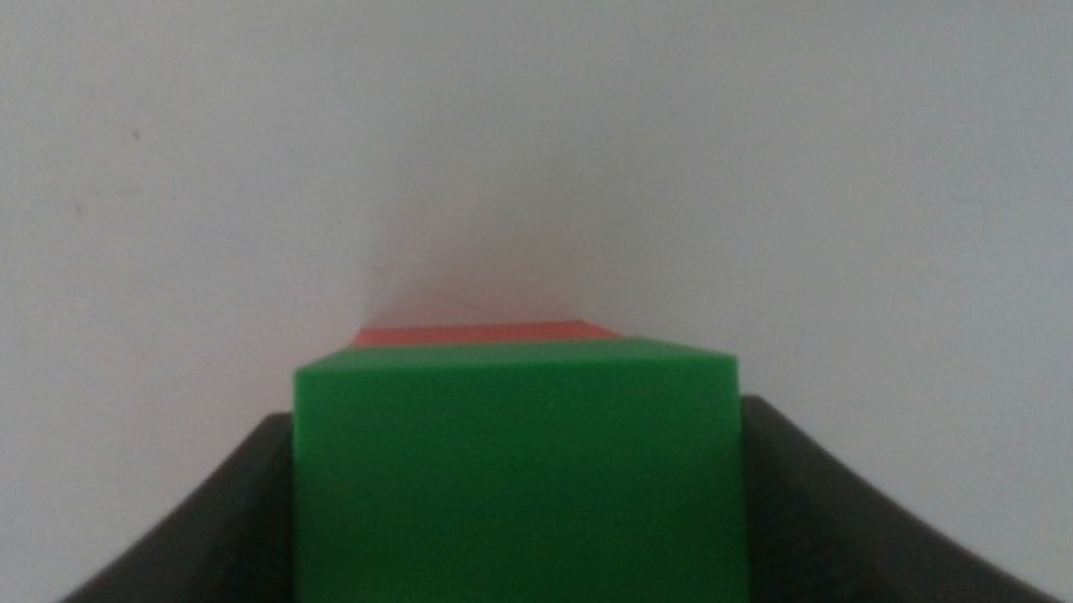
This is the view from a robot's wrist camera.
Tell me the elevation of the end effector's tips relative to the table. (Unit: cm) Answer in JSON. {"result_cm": 8.0}
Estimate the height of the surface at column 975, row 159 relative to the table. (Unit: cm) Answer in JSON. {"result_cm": 0.0}
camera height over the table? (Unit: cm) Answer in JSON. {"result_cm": 20.0}
